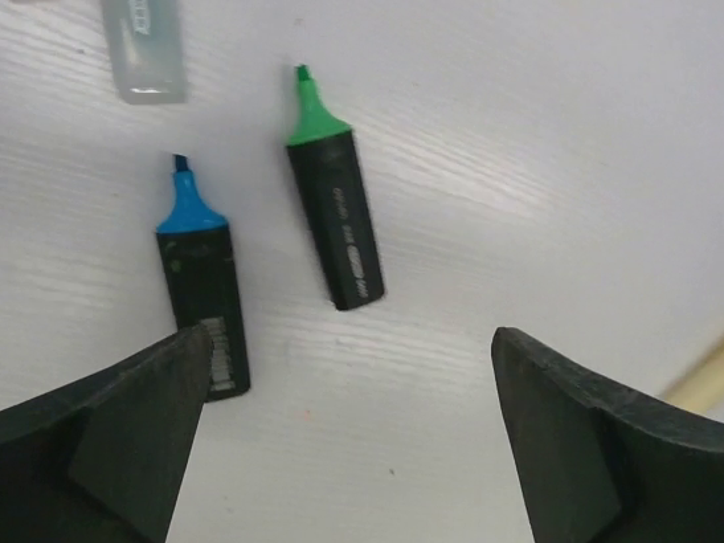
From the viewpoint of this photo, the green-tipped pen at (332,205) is 20.1 centimetres away.
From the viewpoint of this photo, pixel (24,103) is 17.6 centimetres away.
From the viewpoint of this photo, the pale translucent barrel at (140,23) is 17.3 centimetres away.
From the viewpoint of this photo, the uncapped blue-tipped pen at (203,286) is 19.5 centimetres away.
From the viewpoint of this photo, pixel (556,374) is 10.2 centimetres away.
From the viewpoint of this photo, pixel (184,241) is 18.9 centimetres away.
